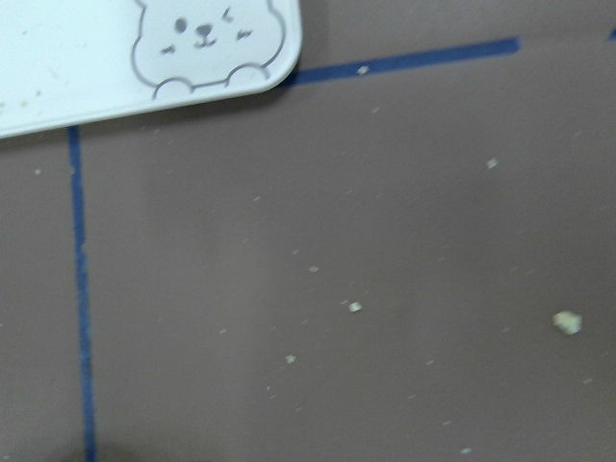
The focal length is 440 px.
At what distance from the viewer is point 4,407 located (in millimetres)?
349

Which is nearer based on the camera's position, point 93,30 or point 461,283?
point 461,283

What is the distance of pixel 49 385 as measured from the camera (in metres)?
0.34

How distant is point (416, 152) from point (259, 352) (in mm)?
182

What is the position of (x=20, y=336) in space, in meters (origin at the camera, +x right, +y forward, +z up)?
(-0.226, 0.348, -0.084)

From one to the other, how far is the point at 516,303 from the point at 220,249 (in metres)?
0.21

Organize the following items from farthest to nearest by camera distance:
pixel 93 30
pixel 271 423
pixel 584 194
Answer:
1. pixel 93 30
2. pixel 271 423
3. pixel 584 194

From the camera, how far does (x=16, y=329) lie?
34.8 cm

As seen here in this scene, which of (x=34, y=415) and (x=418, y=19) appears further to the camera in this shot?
(x=34, y=415)

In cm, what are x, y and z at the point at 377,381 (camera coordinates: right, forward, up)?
(4.8, 31.2, -10.7)

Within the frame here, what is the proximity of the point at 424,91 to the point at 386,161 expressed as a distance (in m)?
0.06

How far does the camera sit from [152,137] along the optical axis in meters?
0.34

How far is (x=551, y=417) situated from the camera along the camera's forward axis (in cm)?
29.6

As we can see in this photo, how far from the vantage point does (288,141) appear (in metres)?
0.32

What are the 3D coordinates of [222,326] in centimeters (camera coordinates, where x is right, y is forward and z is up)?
(-6.4, 32.7, -7.2)

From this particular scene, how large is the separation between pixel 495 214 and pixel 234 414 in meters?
0.23

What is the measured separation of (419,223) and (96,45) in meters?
0.28

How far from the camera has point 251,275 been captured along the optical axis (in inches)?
12.80

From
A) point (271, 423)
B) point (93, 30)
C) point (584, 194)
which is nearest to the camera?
point (584, 194)

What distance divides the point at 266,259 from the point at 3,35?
0.919 feet

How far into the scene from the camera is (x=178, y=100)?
0.33 m

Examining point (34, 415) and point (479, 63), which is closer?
point (479, 63)

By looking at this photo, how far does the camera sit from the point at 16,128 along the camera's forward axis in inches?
13.72
